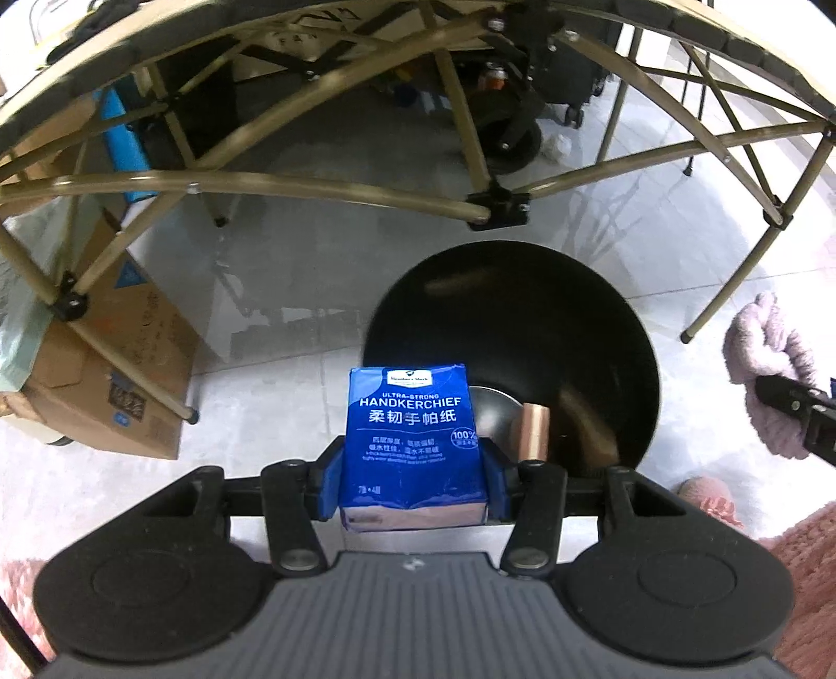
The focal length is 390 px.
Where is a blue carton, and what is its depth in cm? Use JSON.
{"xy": [410, 463], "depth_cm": 12.8}
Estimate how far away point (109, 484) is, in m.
0.464
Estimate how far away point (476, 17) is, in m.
0.144
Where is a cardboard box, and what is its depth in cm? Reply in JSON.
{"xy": [123, 416], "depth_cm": 37.6}
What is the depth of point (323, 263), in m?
0.650
